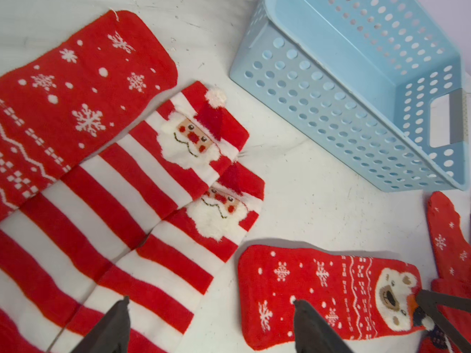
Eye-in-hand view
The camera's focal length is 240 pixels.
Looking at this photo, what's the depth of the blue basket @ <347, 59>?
Looks like 0.358 m.
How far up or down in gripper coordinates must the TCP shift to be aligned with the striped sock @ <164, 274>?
The gripper's vertical error to the striped sock @ <164, 274>, expressed in its own frame, is 0.055 m down.
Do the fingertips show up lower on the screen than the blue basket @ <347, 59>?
Yes.
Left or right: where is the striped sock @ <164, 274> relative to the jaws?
Going by the photo, left.
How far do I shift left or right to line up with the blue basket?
Around 0.197 m to the right.
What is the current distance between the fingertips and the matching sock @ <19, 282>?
About 0.138 m.
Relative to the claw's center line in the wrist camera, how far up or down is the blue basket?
It's 0.075 m up.
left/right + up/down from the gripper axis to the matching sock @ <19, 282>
It's 0.125 m to the left and 0.036 m down.
